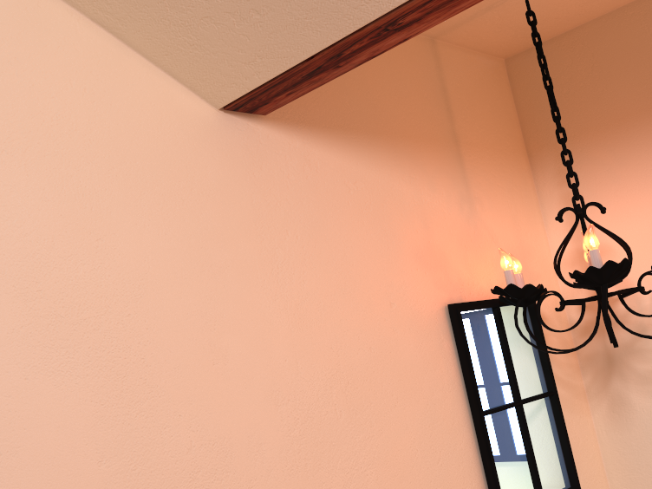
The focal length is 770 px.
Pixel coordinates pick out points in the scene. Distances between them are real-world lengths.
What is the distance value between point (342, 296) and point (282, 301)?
20 cm

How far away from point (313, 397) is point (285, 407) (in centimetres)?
9

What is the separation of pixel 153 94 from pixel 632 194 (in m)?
1.57

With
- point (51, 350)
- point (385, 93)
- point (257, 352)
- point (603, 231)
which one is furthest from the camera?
point (385, 93)

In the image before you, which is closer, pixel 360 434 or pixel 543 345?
pixel 360 434

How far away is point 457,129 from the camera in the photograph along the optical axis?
2462 millimetres

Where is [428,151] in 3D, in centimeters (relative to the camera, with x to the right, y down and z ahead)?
(31, -28, 232)

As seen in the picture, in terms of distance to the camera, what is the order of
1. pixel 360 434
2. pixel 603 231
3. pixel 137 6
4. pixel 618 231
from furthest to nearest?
pixel 618 231 → pixel 603 231 → pixel 360 434 → pixel 137 6

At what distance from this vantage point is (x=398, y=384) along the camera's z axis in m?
1.96

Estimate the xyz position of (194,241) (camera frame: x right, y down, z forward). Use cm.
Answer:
(-28, -1, 164)

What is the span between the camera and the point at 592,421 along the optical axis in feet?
8.42

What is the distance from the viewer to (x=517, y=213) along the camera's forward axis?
2573 millimetres

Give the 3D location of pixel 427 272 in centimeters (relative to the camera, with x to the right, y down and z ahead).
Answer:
(29, 8, 216)

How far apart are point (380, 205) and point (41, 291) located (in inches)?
38.9

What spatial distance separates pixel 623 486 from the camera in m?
2.51

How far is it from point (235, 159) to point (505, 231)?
1074 millimetres

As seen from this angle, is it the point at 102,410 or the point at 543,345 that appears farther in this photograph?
the point at 543,345

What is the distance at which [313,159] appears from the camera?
6.44ft

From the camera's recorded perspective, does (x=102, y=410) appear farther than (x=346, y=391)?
No

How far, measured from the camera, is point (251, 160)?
1.82 meters

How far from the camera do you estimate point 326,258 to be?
6.22 ft

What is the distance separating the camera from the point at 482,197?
2455 millimetres

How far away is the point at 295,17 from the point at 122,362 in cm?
74
